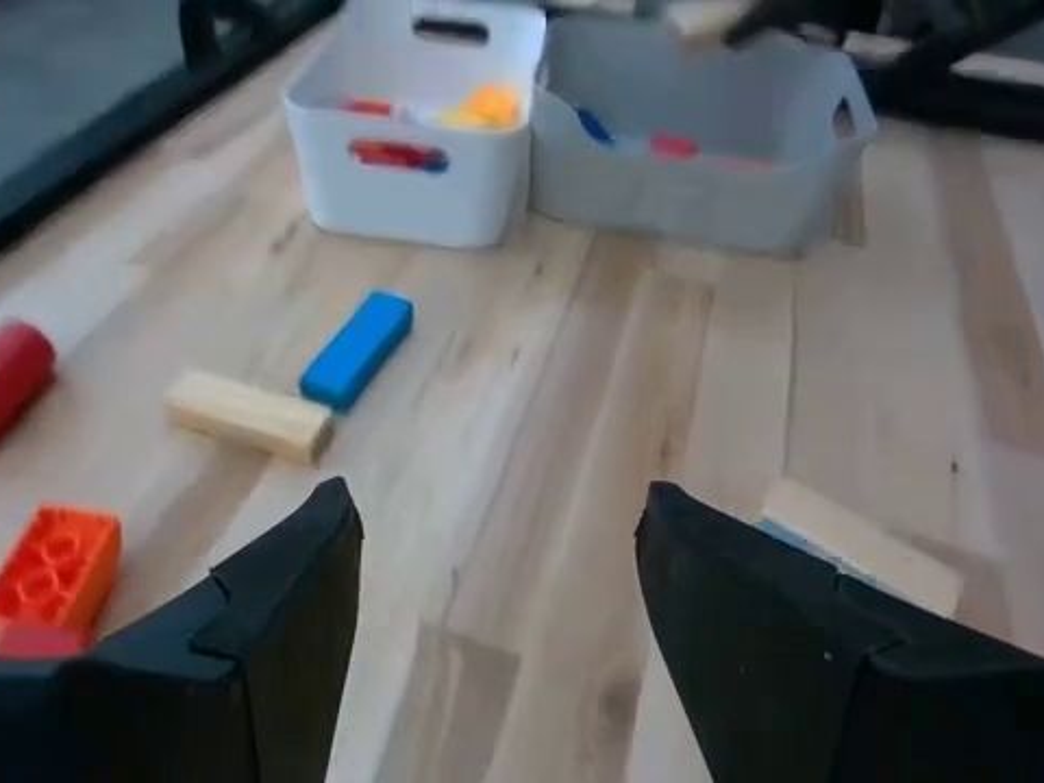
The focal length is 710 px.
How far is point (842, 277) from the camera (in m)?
0.431
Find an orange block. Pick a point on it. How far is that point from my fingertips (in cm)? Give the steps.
Where the fingertips would meet: pixel (496, 521), depth ≈ 11.0 cm
Orange block: pixel (48, 588), depth ≈ 25.7 cm
Ahead = object depth - fingertip depth = 25.7 - 11.0 = 14.7 cm
Right of the fingertips ≈ -15.1 cm
Down from the fingertips ≈ 5.1 cm
Distance = sqrt(ahead^2 + right^2 + down^2) = sqrt(14.7^2 + (-15.1)^2 + 5.1^2) = 21.7 cm
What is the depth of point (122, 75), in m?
2.708
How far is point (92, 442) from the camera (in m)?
0.325
